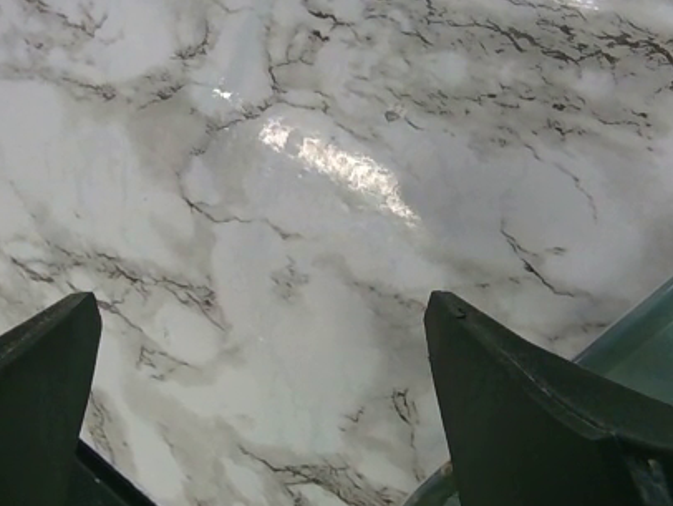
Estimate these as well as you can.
the surface at (360, 334)–the surface at (217, 412) distance = 8.1 centimetres
est. distance the surface at (191, 125) to the surface at (668, 440) = 21.3 centimetres
the surface at (254, 173) → the surface at (377, 194) length = 5.0 centimetres
